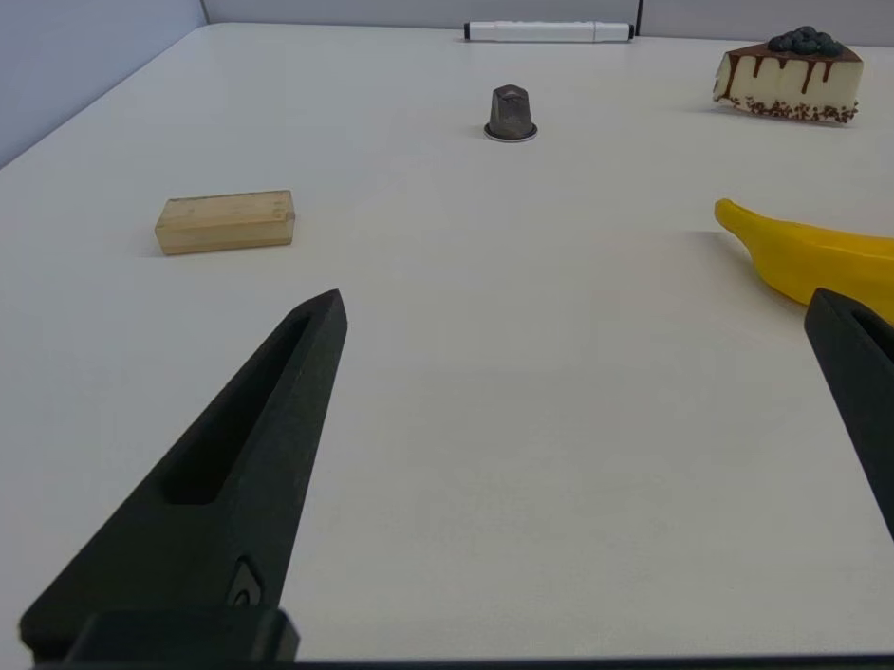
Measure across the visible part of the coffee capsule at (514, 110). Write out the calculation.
Actual span ≈ 3.4 cm
Edge pixels: (508, 141), (520, 87)
Span in the image = sqrt((520 - 508)^2 + (141 - 87)^2) = 55 px
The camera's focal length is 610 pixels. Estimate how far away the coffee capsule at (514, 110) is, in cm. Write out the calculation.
Distance from the camera = focal length * actual span / span in the image = 610 * 3.4 / 55 = 37.7 cm
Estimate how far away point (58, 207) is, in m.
0.323
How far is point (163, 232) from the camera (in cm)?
28.8
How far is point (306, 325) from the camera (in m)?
0.107
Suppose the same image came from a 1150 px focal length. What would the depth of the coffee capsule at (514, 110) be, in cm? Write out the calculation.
Distance from the camera = focal length * actual span / span in the image = 1150 * 3.4 / 55 = 71.1 cm
